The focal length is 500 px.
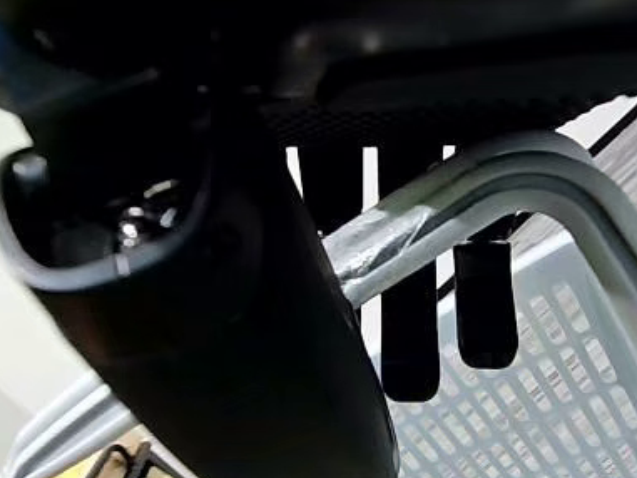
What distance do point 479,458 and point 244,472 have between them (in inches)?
12.87

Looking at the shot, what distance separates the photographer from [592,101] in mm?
71

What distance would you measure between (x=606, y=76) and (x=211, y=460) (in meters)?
0.075

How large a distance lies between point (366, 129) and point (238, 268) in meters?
0.032

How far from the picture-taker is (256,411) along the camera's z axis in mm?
68

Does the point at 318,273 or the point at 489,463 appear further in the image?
the point at 489,463

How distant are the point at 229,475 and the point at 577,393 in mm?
313

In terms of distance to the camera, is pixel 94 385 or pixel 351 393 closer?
pixel 351 393

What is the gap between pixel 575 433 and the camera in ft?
1.079

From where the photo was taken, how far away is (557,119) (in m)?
0.084

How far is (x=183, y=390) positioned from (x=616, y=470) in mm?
388

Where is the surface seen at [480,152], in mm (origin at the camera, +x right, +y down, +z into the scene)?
(29, -15, 89)

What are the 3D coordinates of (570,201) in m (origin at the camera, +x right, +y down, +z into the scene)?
(0.046, -0.007, 0.089)

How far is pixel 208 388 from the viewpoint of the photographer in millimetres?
64

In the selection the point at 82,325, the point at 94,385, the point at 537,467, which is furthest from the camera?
the point at 537,467

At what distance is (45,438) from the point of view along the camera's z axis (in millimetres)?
143

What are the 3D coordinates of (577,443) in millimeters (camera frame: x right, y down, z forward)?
(186, 146, 332)

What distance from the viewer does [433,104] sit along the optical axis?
0.238ft

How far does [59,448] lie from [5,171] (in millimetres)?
106

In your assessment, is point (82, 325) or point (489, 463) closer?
point (82, 325)

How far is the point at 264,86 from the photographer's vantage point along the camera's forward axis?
66mm

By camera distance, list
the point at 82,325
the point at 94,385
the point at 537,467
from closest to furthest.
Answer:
the point at 82,325 < the point at 94,385 < the point at 537,467

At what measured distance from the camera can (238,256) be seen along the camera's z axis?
0.064 meters
